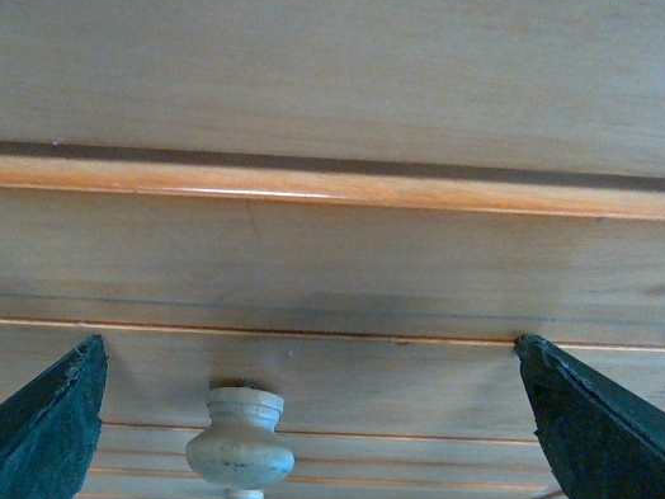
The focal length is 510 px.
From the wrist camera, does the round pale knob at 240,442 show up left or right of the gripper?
left
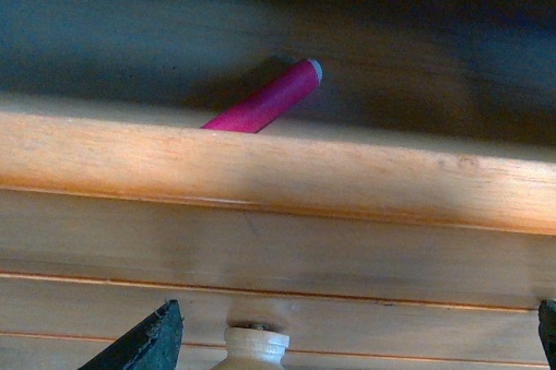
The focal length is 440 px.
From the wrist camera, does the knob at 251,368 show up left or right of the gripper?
left
